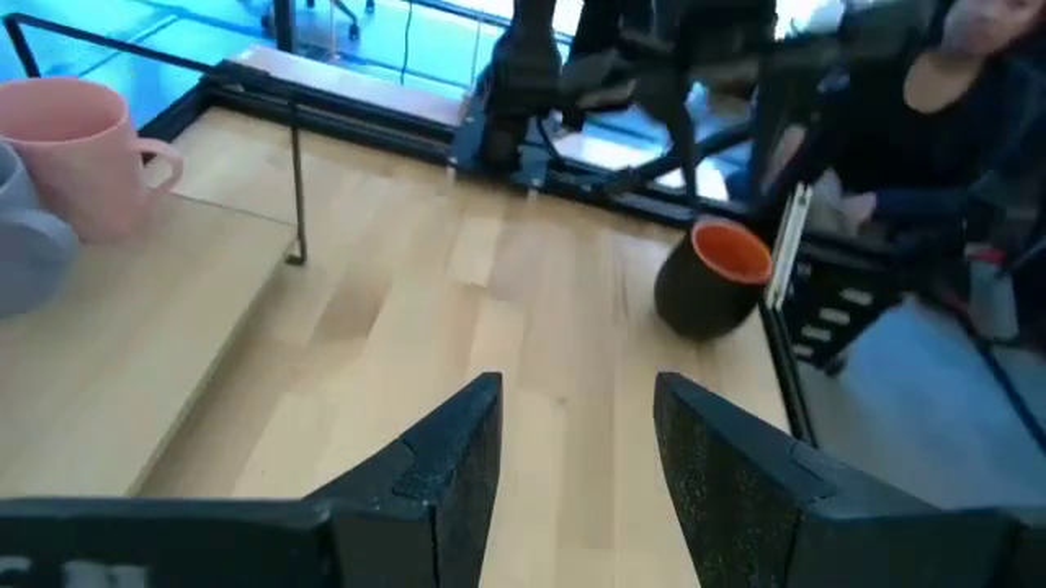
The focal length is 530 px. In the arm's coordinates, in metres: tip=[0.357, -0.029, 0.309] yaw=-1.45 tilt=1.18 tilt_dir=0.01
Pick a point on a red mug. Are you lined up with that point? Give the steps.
Red mug: pixel (715, 278)
Spot straight below the gripper: below the image
Gap right in the image ≈ 0.226 m
Gap up in the image ≈ 0.319 m
Image right, in the arm's axes = (cos(yaw), sin(yaw)) = (cos(-1.45), sin(-1.45)) = (0.121, -0.993)
Image up, in the arm's axes = (-sin(yaw), cos(yaw)) = (0.993, 0.121)
Move = gap right × image right + gap up × image up = 0.226 × (0.121, -0.993) + 0.319 × (0.993, 0.121) = (0.344, -0.186) m
Goal = tip + move = (0.357, -0.029) + (0.344, -0.186) = (0.701, -0.215) m
Length of the move = √(0.344² + (-0.186)²) = 0.391 m
Lined up (within 0.02 m)? 0.391 ≥ 0.02, so no
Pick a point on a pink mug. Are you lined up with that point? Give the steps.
Pink mug: pixel (80, 151)
Spot straight below the gripper: below the image
Gap right in the image ≈ -0.292 m
Gap up in the image ≈ 0.272 m
Image right, in the arm's axes = (cos(yaw), sin(yaw)) = (cos(-1.45), sin(-1.45)) = (0.121, -0.993)
Image up, in the arm's axes = (-sin(yaw), cos(yaw)) = (0.993, 0.121)
Move = gap right × image right + gap up × image up = -0.292 × (0.121, -0.993) + 0.272 × (0.993, 0.121) = (0.235, 0.323) m
Goal = tip + move = (0.357, -0.029) + (0.235, 0.323) = (0.592, 0.294) m
Length of the move = √(0.235² + 0.323²) = 0.399 m
Lined up (within 0.02 m)? 0.399 ≥ 0.02, so no
